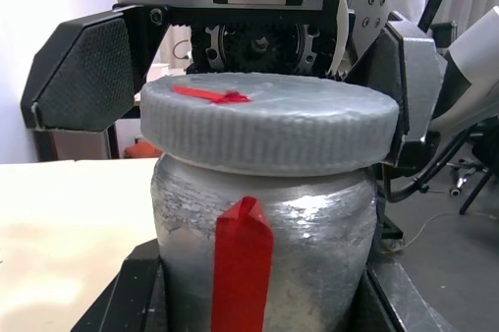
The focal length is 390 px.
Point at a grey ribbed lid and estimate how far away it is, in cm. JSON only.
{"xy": [303, 125], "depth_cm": 5.7}
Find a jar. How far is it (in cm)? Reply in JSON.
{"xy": [296, 148], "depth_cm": 5.8}
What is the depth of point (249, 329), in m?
0.068
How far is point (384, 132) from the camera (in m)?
0.064
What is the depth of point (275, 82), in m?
0.078
